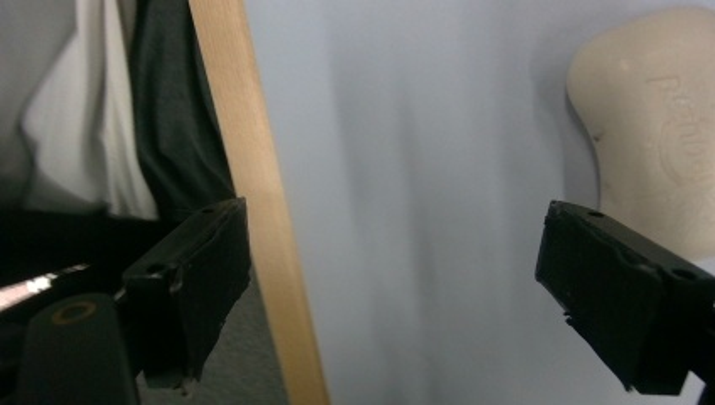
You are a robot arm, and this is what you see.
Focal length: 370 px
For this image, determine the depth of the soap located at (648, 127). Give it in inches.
4.9 in
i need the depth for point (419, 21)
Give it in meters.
0.153 m
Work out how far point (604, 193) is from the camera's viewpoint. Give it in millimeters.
142 mm
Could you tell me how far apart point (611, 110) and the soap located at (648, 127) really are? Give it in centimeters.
1.3 cm
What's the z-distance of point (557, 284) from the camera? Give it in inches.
3.4 in
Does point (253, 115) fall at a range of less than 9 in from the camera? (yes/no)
yes
